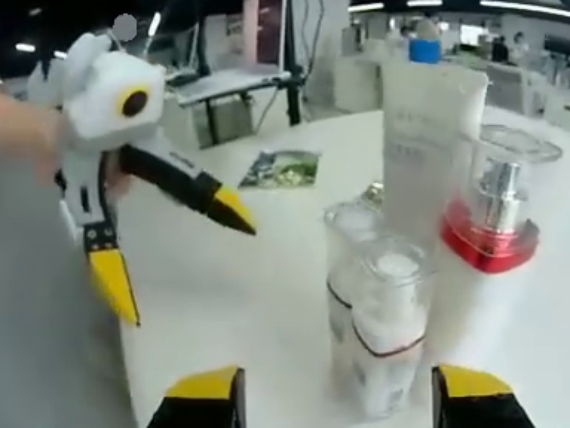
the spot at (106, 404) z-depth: 0.6 ft
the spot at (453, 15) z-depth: 12.8 ft
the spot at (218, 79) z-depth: 2.7 ft
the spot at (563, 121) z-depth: 4.8 ft
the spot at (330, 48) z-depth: 13.3 ft
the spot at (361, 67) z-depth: 10.6 ft
